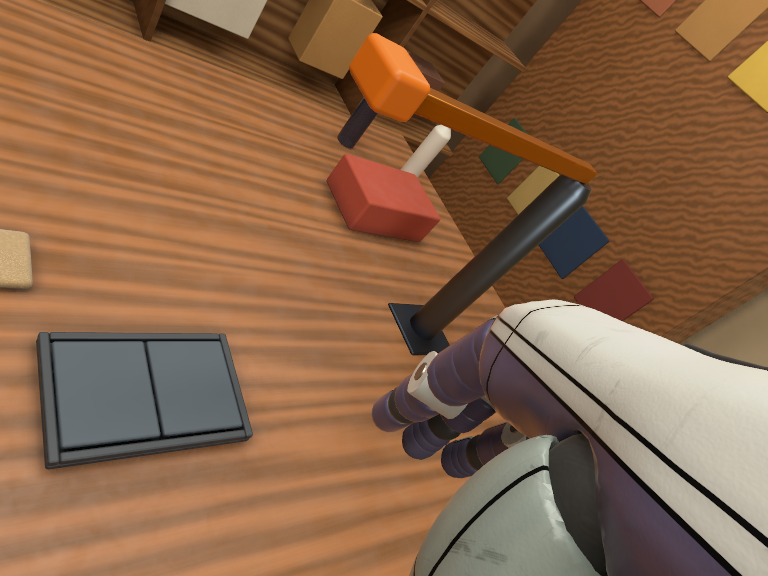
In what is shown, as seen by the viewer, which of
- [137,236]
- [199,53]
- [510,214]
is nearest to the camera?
[137,236]

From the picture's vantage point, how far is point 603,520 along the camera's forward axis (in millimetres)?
68

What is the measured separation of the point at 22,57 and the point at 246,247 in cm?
55.4

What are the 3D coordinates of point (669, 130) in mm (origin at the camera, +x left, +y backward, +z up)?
(-1187, -2209, 655)

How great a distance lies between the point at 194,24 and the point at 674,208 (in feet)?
6.68

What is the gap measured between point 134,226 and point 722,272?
2.06 m

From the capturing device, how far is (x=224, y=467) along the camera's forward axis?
0.74m

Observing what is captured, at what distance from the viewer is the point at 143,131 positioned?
1.09 meters

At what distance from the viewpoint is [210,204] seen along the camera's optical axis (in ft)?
3.52

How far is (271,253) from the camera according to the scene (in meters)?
1.09

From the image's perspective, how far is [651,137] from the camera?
7.415 feet

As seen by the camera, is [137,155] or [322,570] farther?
[137,155]

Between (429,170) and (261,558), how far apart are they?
10.192ft

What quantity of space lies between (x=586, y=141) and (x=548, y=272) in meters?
0.63

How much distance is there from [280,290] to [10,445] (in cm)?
51.3

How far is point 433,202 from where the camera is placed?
171.0 cm

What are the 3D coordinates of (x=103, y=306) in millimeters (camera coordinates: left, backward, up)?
(417, -790, -27)

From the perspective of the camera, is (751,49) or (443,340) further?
(751,49)

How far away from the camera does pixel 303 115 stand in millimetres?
1555

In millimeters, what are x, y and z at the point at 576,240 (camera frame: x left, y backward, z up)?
(-894, -2467, 221)

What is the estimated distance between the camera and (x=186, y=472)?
0.71 m

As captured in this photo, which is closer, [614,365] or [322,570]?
[614,365]

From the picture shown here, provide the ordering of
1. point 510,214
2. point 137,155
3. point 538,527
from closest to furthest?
point 538,527
point 137,155
point 510,214
